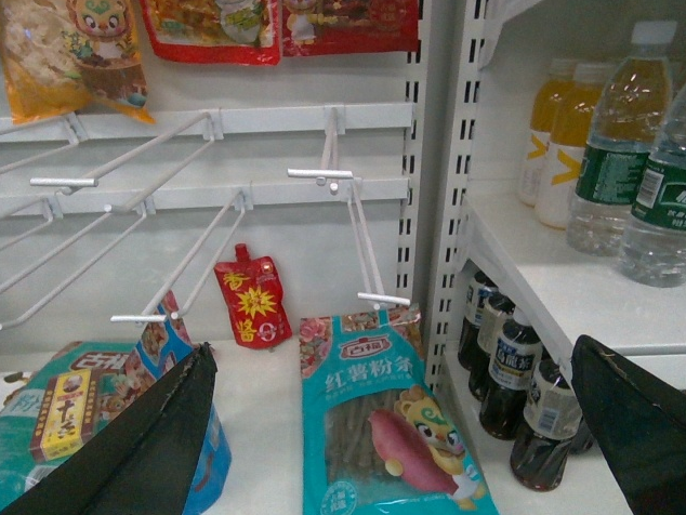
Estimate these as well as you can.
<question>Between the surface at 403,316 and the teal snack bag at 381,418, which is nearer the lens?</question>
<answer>teal snack bag at 381,418</answer>
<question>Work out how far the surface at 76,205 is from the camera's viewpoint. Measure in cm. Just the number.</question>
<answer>58.3</answer>
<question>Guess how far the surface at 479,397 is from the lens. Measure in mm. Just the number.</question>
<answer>656</answer>
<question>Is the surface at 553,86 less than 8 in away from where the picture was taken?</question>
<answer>no</answer>
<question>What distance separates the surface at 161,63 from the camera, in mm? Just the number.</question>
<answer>523</answer>
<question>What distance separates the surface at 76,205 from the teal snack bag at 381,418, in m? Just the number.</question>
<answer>0.481</answer>
